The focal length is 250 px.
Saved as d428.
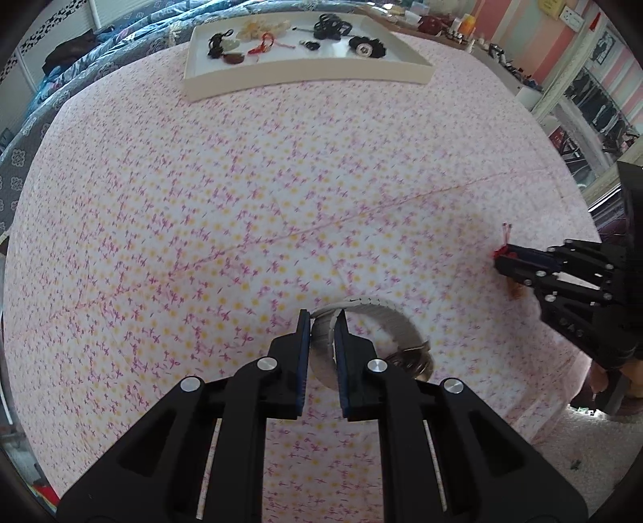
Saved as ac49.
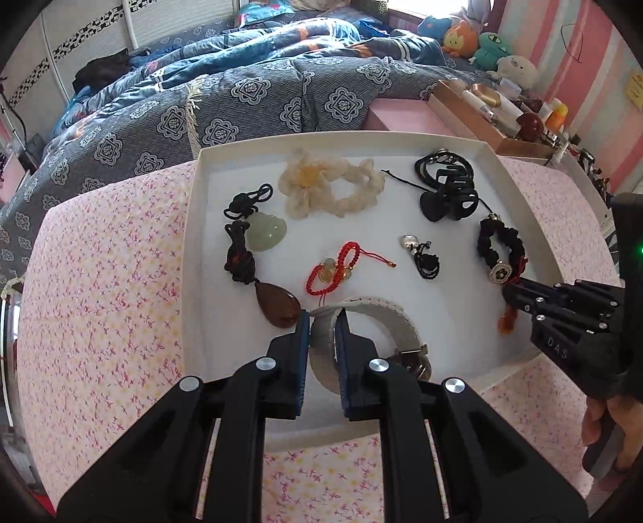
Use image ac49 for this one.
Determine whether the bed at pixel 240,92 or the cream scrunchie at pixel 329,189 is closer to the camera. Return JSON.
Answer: {"estimate": "cream scrunchie"}
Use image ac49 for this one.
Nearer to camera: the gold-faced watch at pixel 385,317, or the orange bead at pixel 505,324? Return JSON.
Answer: {"estimate": "gold-faced watch"}
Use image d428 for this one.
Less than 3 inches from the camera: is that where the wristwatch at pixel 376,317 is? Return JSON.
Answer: {"estimate": false}
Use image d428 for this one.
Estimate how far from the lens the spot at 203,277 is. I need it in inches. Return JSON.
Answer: {"estimate_in": 6.1}
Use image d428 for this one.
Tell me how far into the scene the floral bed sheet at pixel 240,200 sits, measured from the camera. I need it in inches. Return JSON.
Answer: {"estimate_in": 7.0}
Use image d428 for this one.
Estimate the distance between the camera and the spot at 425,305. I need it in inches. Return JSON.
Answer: {"estimate_in": 6.7}
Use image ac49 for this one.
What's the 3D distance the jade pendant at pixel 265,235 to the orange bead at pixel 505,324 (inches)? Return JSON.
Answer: {"estimate_in": 8.7}
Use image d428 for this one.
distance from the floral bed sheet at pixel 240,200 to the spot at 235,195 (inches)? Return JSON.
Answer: {"estimate_in": 0.3}
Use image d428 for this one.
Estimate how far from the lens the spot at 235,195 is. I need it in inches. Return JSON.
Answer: {"estimate_in": 7.1}
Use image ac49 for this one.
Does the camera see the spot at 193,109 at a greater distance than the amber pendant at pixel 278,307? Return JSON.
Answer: {"estimate": true}
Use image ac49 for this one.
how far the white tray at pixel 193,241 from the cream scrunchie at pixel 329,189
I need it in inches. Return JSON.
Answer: {"estimate_in": 4.6}
